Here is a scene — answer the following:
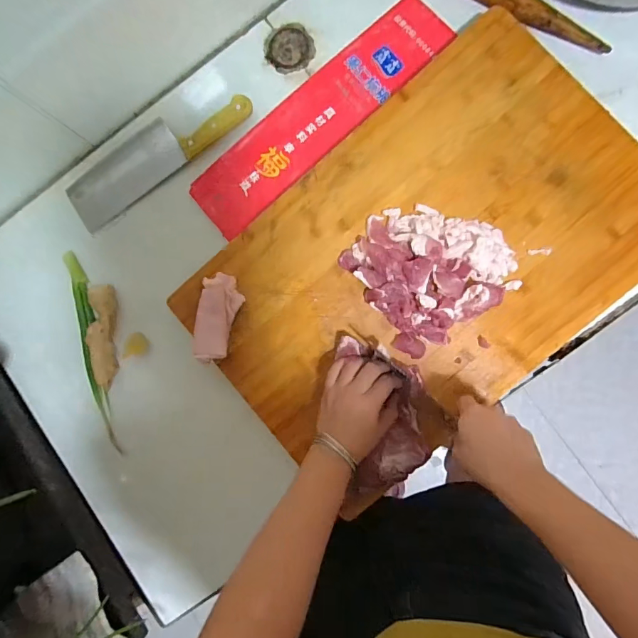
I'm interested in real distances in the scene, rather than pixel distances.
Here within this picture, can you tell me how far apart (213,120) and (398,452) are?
49.4 cm

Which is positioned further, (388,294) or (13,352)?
(13,352)

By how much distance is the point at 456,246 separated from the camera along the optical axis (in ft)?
1.610

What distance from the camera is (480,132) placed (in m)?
0.515

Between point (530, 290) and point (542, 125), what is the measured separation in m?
0.201

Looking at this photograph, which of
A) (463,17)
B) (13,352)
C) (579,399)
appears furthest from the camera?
(579,399)

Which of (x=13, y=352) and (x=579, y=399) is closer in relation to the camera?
(x=13, y=352)

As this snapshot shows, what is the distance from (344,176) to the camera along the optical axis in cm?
52.5

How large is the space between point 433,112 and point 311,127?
0.527 ft

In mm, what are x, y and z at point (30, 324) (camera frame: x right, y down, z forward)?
(-420, 8, 602)

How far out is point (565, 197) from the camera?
1.647 ft

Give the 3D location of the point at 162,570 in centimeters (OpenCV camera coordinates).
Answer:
(-21.5, 34.6, 56.8)

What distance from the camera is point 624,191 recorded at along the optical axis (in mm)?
494

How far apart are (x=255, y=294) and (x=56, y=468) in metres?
0.380

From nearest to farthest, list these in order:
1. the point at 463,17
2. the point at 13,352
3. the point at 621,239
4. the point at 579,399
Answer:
the point at 621,239, the point at 463,17, the point at 13,352, the point at 579,399

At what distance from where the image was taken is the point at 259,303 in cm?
53.7

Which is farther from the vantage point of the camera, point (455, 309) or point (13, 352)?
point (13, 352)

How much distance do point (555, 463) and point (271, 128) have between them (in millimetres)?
1189

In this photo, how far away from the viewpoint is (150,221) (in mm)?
580

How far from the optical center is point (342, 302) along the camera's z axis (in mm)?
528

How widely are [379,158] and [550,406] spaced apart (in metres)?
1.062

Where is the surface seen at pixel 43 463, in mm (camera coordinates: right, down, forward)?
(-384, 201, 575)

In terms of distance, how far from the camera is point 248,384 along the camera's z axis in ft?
1.752
